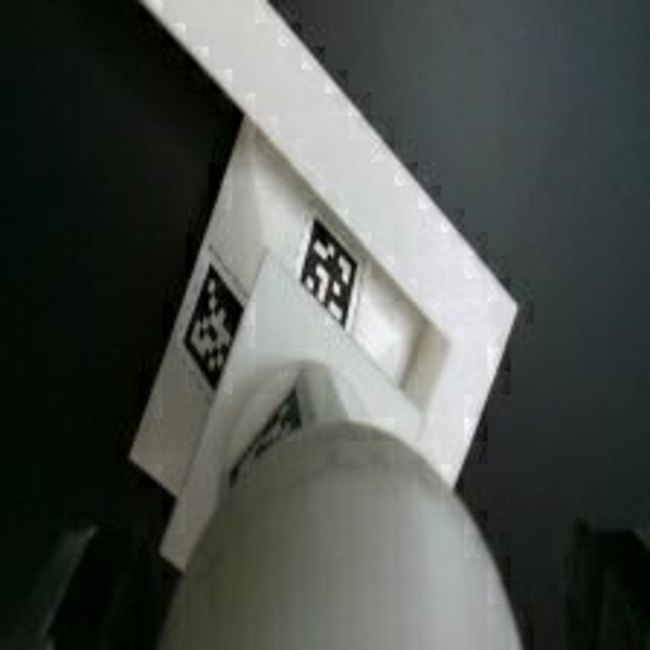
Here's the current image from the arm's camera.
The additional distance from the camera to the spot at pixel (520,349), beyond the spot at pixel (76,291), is 37 millimetres.
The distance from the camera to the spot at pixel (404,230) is 165 millimetres.
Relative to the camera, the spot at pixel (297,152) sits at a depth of 154 millimetres.
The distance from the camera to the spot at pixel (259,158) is 168 millimetres.
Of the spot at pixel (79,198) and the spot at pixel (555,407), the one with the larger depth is the spot at pixel (555,407).
